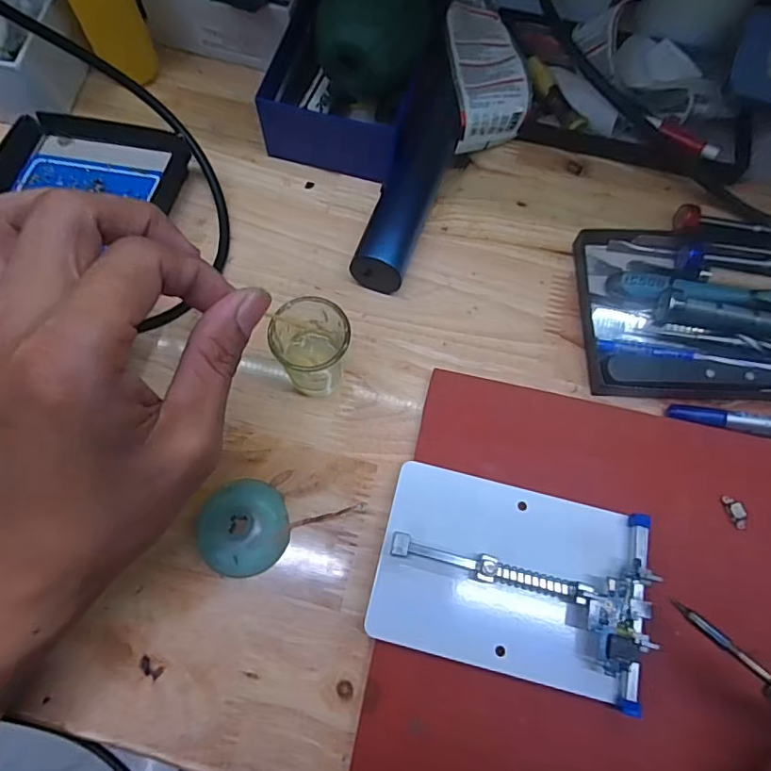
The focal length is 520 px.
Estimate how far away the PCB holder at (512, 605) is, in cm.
23.6
